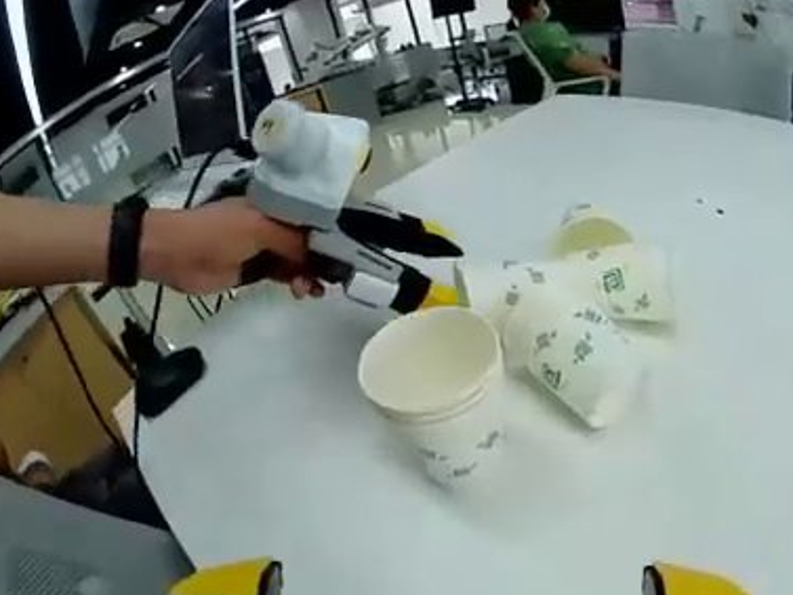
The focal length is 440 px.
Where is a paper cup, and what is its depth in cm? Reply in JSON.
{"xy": [562, 339], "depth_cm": 26.5}
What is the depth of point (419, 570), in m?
0.233
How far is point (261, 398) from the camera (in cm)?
37.3
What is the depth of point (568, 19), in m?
3.188
